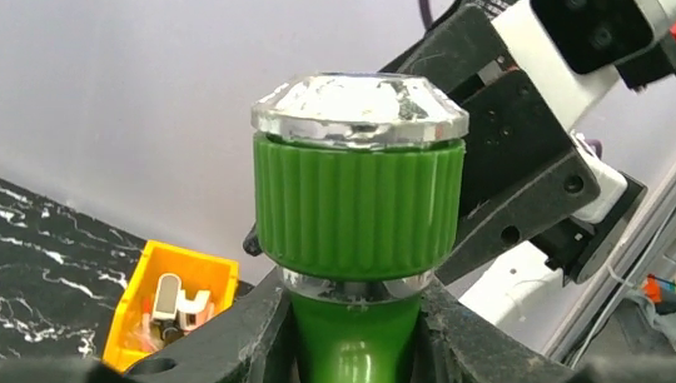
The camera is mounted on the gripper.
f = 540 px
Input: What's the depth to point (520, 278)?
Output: 54.4cm.
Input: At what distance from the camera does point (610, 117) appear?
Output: 67.5cm.
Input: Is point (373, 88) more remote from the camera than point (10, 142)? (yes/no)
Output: No.
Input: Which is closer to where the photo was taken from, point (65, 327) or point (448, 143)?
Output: Point (448, 143).
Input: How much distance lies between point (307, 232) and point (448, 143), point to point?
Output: 2.8cm.
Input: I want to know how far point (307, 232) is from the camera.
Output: 9.0cm.
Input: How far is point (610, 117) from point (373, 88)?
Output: 68.3cm.
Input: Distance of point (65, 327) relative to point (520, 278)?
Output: 51.5cm.
